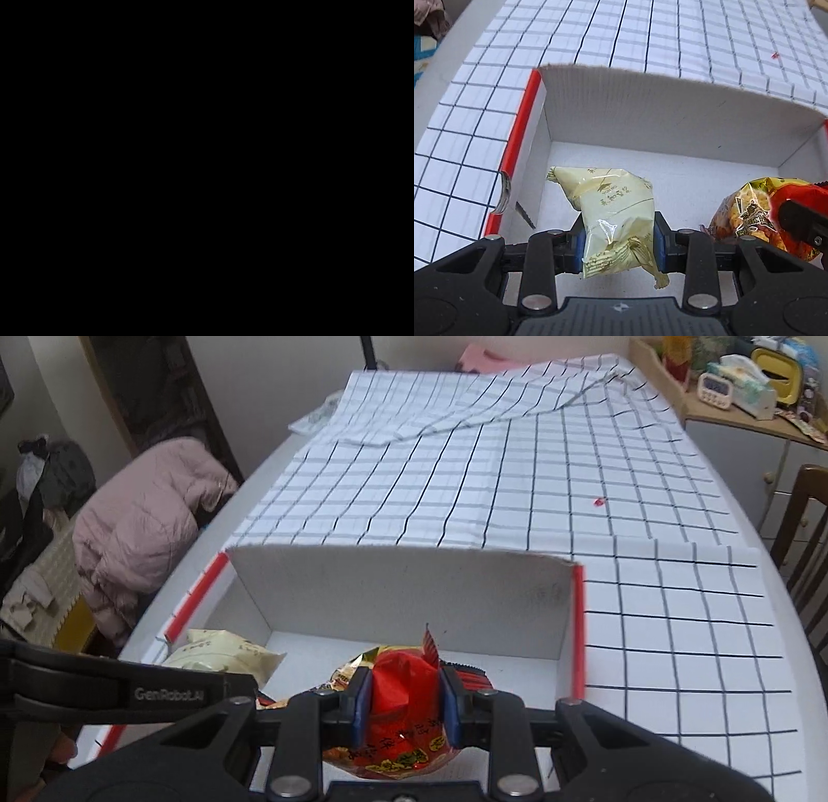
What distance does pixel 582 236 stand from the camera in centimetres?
12.0

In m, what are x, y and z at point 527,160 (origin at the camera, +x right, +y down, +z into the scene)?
(-0.072, -0.006, 0.213)

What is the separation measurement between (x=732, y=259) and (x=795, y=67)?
465 mm

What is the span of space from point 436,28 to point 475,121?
778mm

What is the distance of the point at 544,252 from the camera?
8.7 centimetres

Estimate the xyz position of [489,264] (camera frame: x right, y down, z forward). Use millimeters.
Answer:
(-40, 30, 76)

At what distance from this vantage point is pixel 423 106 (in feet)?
1.001

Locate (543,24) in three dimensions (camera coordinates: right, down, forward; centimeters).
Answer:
(-12.2, -22.3, 39.0)

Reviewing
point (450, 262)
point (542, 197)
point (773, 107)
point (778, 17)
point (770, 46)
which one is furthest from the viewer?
point (778, 17)

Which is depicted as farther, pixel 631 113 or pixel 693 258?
pixel 631 113

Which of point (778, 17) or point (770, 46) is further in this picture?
point (778, 17)

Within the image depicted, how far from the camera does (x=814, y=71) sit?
1.357ft

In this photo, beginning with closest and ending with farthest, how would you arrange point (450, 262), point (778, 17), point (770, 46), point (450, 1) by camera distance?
point (450, 262) → point (770, 46) → point (778, 17) → point (450, 1)

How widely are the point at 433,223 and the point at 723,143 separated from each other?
314 mm

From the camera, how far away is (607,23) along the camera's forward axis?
0.401 meters

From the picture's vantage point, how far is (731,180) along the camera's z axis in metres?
0.300

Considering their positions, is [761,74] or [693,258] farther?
[761,74]

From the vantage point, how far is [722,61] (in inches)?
15.26

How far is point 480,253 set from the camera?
0.086 meters

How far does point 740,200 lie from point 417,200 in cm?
31.2

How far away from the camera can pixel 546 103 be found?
0.245 m

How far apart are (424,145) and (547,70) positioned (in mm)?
198

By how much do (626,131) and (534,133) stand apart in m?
0.100
